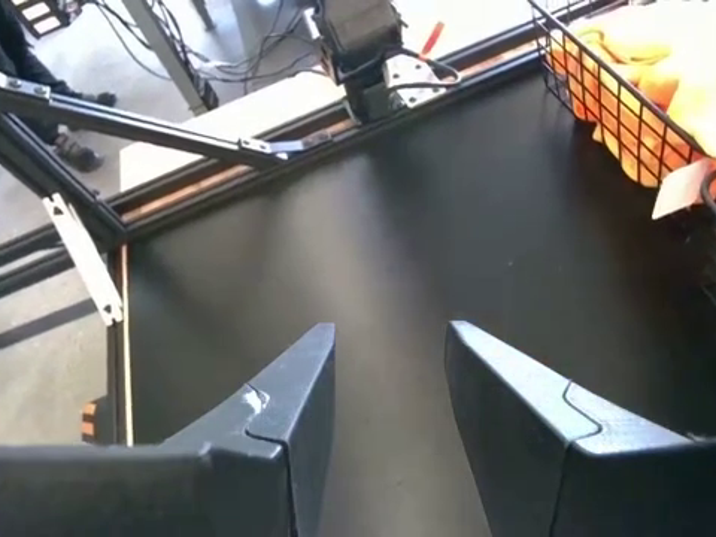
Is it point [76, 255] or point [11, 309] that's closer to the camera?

point [76, 255]

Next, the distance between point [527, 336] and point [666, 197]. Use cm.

15.1

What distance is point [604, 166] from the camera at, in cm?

49.2

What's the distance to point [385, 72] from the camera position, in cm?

53.9

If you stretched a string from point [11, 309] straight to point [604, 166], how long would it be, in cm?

204.3

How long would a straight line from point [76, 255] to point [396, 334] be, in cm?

35.9

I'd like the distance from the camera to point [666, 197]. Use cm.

35.0

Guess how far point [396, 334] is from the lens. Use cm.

45.1

